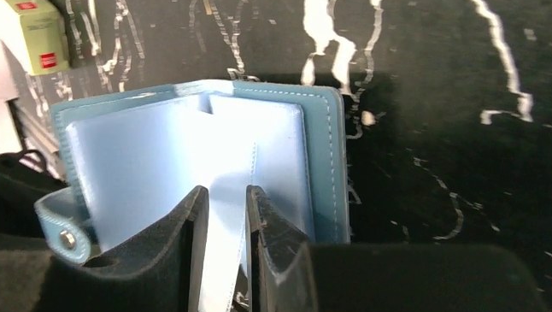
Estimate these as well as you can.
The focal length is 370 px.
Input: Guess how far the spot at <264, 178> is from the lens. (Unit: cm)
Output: approx. 15.7 cm
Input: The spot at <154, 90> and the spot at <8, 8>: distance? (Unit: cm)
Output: approx. 21.0 cm
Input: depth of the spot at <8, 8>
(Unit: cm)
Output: approx. 27.6 cm
